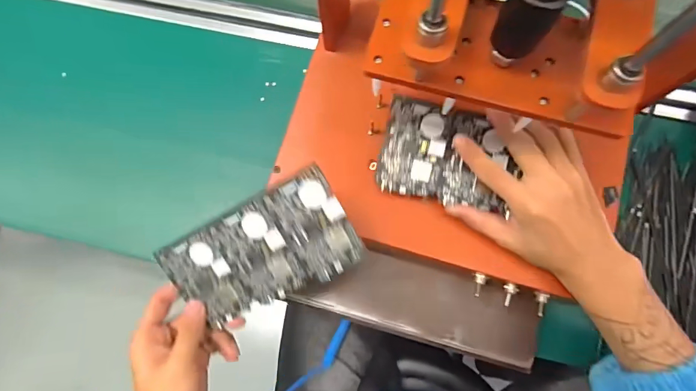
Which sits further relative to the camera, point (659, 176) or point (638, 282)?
point (659, 176)

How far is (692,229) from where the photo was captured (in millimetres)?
430

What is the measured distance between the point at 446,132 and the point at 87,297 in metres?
1.323

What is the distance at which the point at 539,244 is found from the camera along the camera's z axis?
1.053 ft

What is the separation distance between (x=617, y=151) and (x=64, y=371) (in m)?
1.515

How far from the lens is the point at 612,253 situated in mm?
319

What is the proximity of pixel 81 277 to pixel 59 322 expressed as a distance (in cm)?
15.8

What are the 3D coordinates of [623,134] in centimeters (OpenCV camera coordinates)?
(17.4, -3.9, 25.2)

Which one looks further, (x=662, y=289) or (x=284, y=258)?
(x=662, y=289)

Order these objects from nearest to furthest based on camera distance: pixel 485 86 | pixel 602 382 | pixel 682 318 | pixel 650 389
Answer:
pixel 485 86 < pixel 650 389 < pixel 602 382 < pixel 682 318

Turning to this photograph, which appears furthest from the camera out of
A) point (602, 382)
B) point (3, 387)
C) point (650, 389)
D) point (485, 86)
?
point (3, 387)

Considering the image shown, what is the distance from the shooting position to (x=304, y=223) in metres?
0.314

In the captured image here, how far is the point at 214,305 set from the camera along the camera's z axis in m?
0.346

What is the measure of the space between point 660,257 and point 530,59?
31.2cm

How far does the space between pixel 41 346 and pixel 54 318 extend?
10.5 centimetres

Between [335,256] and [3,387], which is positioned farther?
[3,387]

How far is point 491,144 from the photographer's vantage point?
1.147 feet

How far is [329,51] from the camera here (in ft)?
1.339

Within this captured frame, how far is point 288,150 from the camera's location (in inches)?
15.36

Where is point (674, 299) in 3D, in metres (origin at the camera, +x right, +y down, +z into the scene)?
(0.343, 0.109, 0.419)

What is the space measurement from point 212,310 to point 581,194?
31.8 centimetres

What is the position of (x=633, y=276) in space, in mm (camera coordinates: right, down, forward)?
(225, 64, 314)

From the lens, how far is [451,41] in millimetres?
221
